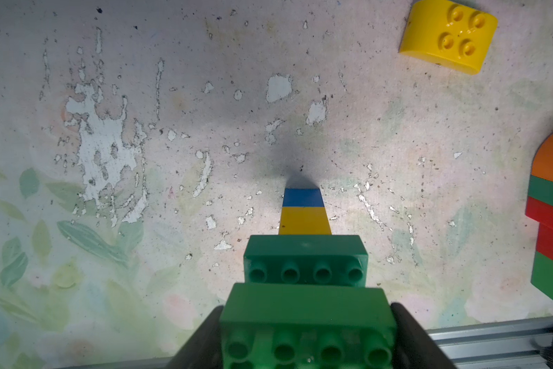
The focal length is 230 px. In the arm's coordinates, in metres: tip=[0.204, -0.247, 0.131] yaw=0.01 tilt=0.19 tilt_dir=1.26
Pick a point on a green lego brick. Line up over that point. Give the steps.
Green lego brick: at (308, 327)
Where the gripper would land: (299, 194)
Gap right in the picture ~ -0.001 m
Gap up in the picture ~ 0.015 m (measured in the arm's xy plane; from this camera angle, the point appears below the landing spot)
Picture right, in the arm's axes = (cos(yaw), sin(yaw)) = (cos(0.01), sin(0.01)) = (1.000, 0.010)
Picture up, in the arm's axes = (-sin(yaw), cos(yaw)) = (-0.010, 1.000)
Move = gap right * picture right + gap up * picture up = -0.001 * (1.000, 0.010) + 0.015 * (-0.010, 1.000) = (-0.001, 0.015) m
New position = tip + move = (0.204, -0.247) + (-0.001, 0.015) = (0.203, -0.232) m
Distance to move = sqrt((-0.001)**2 + 0.015**2) = 0.015 m
Lined up before moving (within 0.02 m)? 0.015 < 0.02, so yes
